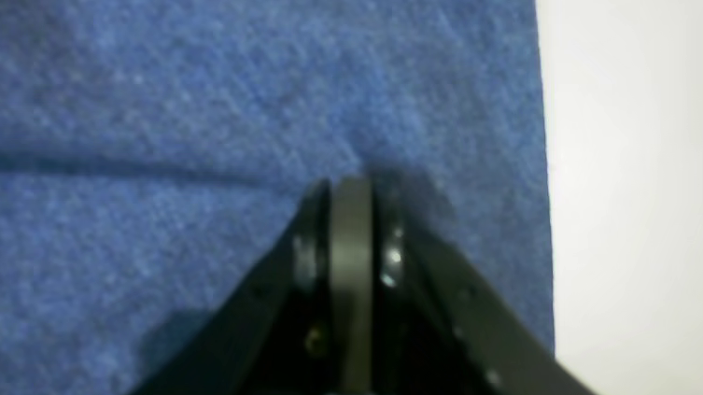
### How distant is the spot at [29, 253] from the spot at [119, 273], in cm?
1.8 centimetres

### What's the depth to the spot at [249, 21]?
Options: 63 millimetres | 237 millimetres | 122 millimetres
122 millimetres

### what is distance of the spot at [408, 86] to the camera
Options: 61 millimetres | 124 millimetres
124 millimetres

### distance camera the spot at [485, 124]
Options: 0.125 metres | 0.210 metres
0.125 metres

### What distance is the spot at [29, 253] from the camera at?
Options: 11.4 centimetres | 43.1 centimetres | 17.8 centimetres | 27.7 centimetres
11.4 centimetres

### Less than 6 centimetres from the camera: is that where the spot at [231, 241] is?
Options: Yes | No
No

